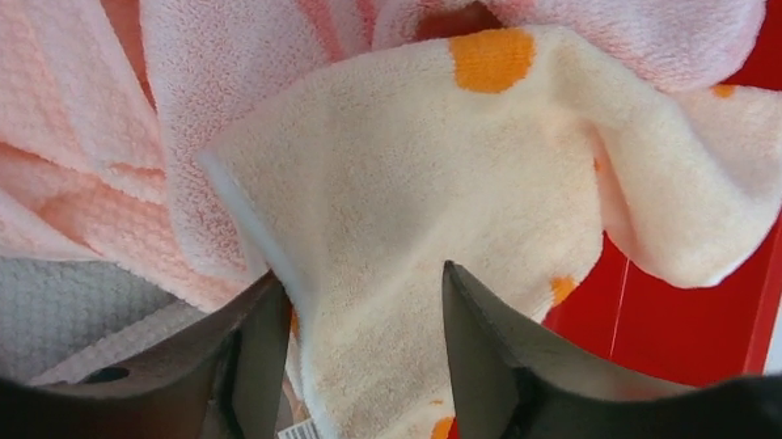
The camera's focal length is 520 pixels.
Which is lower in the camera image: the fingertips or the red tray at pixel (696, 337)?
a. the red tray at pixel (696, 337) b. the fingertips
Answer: a
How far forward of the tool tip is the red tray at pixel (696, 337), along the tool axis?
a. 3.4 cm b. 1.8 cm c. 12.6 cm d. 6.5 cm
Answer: a
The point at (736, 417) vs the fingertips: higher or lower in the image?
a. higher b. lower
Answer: b
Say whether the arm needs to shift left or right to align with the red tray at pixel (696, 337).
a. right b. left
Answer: a
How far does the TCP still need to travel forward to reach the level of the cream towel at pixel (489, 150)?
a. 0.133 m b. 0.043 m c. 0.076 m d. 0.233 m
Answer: b
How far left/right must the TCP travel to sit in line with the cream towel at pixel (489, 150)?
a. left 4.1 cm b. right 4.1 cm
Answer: b
